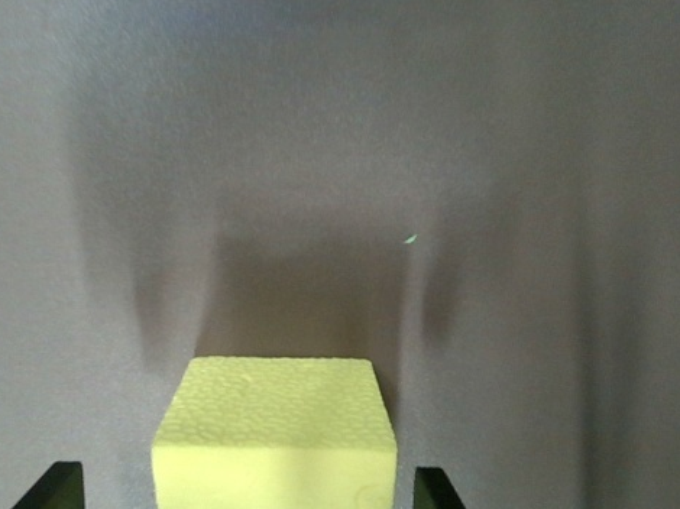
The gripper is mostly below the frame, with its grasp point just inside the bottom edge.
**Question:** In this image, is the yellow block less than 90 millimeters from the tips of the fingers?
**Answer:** yes

